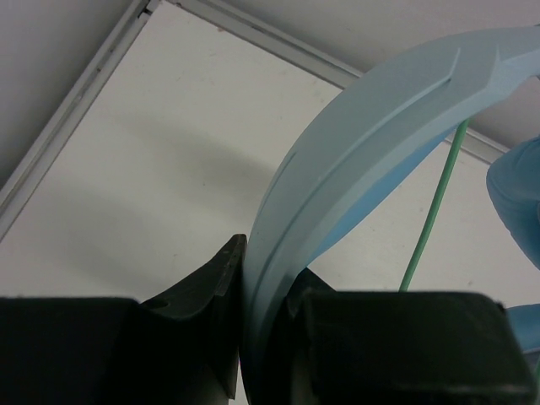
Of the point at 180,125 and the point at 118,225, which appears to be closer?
the point at 118,225

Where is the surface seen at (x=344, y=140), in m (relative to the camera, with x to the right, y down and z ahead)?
(0.017, -0.016, 0.079)

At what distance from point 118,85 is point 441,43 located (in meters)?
0.428

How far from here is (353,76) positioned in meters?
0.495

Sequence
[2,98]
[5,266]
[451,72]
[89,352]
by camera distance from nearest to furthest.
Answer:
[89,352] → [451,72] → [5,266] → [2,98]

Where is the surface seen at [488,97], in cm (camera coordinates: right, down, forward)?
(4.7, -2.4, 7.1)

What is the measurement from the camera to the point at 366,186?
75 millimetres

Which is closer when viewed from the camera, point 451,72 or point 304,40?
point 451,72

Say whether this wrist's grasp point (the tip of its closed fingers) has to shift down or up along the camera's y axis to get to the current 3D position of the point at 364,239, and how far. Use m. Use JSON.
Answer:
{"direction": "down", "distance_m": 0.026}

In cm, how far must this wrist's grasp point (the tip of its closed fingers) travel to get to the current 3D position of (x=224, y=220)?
26.2

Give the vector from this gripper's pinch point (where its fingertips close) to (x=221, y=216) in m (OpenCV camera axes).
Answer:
(-0.057, -0.005, 0.257)

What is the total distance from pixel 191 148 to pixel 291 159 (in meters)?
0.345

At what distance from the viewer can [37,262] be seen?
0.362 meters

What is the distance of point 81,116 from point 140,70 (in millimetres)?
95

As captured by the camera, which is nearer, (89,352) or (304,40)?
(89,352)

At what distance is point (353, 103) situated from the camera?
0.281ft

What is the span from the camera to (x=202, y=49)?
44.8 centimetres

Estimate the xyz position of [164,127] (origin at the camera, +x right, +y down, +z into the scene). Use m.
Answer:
(-0.137, -0.100, 0.417)

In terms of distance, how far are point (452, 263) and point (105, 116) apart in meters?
0.494

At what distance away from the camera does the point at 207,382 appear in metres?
0.069

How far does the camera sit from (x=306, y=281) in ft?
0.296

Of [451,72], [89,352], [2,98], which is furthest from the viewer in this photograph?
[2,98]

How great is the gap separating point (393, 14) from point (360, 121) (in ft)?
1.417

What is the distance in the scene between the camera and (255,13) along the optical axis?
1.627 feet

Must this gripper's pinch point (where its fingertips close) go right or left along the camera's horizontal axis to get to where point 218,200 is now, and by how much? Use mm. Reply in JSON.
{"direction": "left", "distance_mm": 60}

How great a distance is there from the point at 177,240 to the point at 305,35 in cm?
35.8

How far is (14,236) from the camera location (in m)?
0.363
